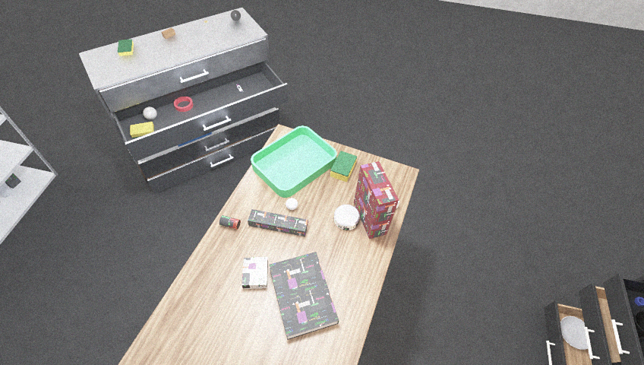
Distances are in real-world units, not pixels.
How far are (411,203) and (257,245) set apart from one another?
131.2 cm

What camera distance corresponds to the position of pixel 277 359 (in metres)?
1.026

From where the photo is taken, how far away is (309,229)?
1.266m

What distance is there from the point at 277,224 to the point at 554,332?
58.00 inches

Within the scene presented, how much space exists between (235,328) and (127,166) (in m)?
1.707

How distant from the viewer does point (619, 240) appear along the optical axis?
219.7 cm

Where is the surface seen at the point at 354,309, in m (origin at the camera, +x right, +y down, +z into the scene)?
(0.094, 0.371, 1.113)

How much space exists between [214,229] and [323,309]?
0.448 m

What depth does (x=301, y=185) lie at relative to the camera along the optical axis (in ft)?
4.409

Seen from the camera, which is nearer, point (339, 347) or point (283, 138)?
point (339, 347)

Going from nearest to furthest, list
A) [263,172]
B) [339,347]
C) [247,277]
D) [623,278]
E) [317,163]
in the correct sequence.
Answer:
[339,347] < [247,277] < [263,172] < [317,163] < [623,278]

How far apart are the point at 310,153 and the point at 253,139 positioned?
102.5 cm

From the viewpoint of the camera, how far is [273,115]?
2352 millimetres

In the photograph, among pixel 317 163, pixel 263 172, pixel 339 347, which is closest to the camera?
pixel 339 347

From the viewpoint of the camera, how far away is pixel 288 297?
1094 millimetres

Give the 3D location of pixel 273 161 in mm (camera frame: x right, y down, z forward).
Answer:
(-183, -78, 1427)

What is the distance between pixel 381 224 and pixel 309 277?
0.903 ft

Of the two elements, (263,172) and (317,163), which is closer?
(263,172)

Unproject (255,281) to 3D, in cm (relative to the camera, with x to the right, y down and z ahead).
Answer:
(-19.5, 29.2, 112.1)

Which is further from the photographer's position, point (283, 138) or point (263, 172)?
point (283, 138)

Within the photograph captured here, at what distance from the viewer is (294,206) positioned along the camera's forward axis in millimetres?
1282

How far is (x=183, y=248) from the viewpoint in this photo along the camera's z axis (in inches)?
81.45

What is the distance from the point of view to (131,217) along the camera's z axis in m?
2.171
